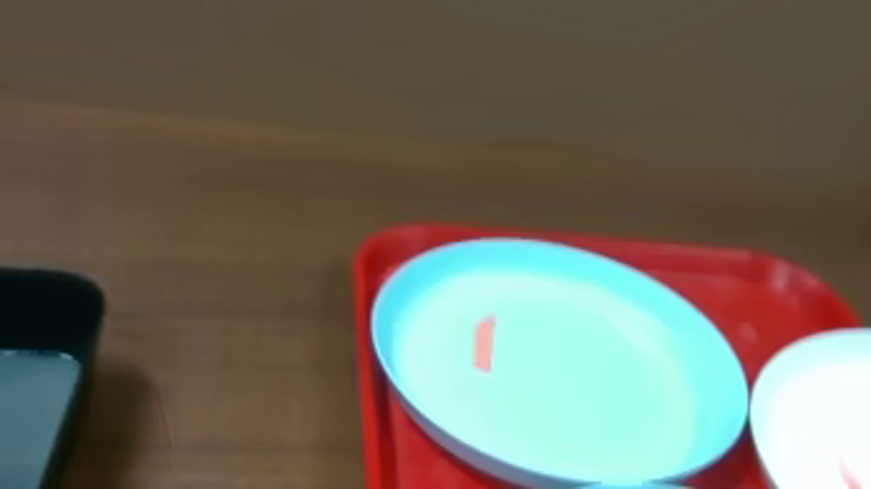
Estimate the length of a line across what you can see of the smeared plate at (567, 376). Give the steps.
Real size ≈ 17.9 cm
Edges: (381, 365), (738, 365)
Apparent size = 738 − 381 = 357 px
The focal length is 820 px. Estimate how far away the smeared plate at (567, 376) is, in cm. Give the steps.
Depth = focal length × real size / apparent size = 820 × 17.9 / 357 = 41.1 cm
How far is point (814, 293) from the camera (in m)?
0.507
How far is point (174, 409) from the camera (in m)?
0.346
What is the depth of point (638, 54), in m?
0.624
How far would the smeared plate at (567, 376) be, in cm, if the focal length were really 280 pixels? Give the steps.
Depth = focal length × real size / apparent size = 280 × 17.9 / 357 = 14.0 cm
